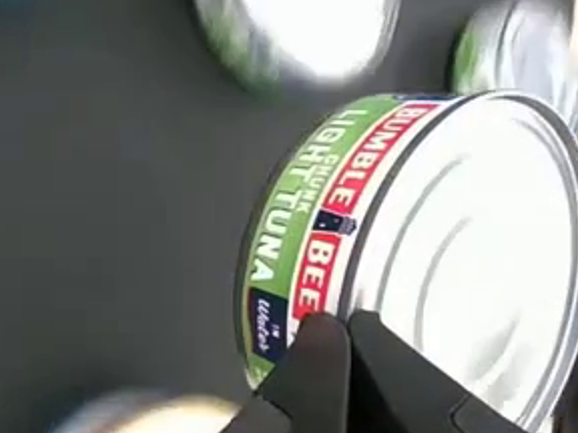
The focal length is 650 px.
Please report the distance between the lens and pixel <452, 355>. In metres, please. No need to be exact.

0.13 m

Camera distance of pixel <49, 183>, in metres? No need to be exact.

0.22 m

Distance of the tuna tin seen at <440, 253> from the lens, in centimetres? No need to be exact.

13 cm

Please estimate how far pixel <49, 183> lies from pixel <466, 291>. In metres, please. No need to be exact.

0.15 m

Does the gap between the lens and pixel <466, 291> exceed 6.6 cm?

Yes

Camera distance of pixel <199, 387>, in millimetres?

258 mm

